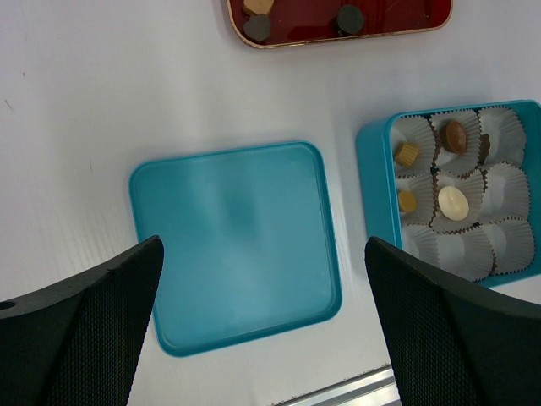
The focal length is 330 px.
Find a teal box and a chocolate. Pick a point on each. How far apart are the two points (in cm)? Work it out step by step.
Teal box: at (376, 194), depth ≈ 32.6 cm
Chocolate: at (454, 204), depth ≈ 35.7 cm
Difference in the image plane ≈ 9.5 cm
Depth difference = 35.7 − 32.6 = 3.1 cm
Total distance = √(difference in the image plane² + depth difference²) = √(9.5² + 3.1²) = 10.0 cm
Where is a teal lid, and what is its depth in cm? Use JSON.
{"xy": [229, 212], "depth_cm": 32.2}
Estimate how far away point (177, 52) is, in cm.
30.4
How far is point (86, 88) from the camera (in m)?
0.29
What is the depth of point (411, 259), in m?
0.11
